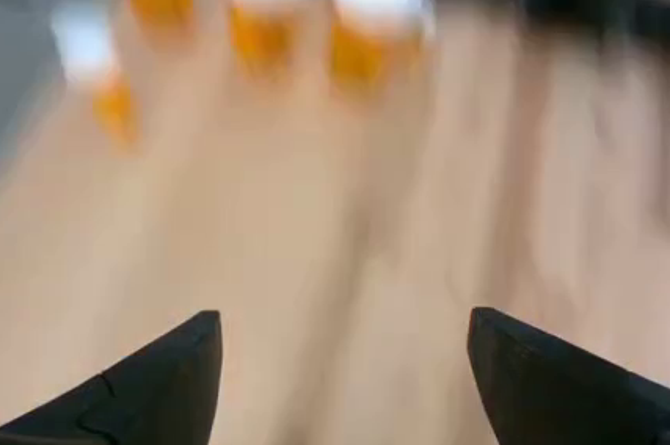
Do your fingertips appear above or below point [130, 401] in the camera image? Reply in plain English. The fingertips appear above point [130, 401] in the camera image.
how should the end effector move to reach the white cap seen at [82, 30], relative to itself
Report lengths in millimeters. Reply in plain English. 116 mm left, 70 mm up and 169 mm forward in the hand's frame.
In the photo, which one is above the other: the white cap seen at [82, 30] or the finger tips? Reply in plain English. In the photo, the white cap seen at [82, 30] is above the finger tips.
